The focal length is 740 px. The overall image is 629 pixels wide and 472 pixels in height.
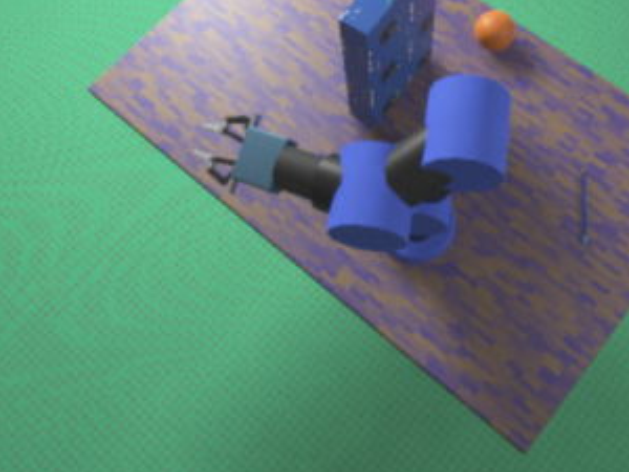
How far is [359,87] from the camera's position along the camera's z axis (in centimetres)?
118.9

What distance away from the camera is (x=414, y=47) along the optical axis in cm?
123.2

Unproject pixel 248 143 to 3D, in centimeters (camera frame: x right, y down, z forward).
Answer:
(-8.7, -12.5, 99.4)

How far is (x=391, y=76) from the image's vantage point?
1.220 m

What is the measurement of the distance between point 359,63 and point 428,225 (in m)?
0.273

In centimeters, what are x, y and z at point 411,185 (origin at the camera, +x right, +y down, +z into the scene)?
(11.8, -6.2, 88.1)

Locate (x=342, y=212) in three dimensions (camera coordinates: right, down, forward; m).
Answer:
(0.035, -0.029, 0.887)

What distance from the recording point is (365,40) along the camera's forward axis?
3.416 ft

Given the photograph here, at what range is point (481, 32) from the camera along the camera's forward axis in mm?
1287

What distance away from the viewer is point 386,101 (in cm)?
128.1

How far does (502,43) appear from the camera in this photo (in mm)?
1284

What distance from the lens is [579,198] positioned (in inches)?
48.22

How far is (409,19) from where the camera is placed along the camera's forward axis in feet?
3.728
